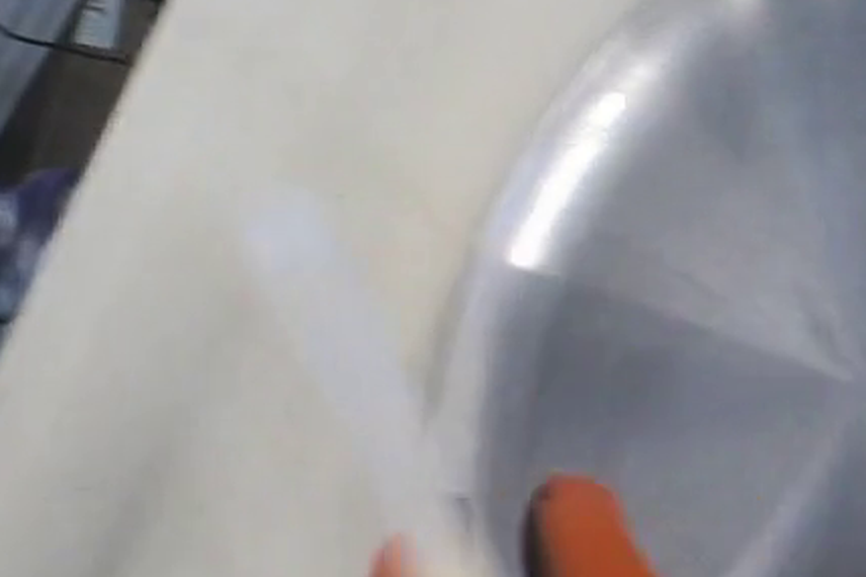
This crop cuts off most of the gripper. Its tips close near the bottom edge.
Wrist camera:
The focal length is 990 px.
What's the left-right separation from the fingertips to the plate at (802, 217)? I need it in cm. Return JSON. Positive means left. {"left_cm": -7.3}
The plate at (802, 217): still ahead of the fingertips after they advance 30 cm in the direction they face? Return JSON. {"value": false}
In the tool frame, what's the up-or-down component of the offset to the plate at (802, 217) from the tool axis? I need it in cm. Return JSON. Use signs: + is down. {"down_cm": -0.8}
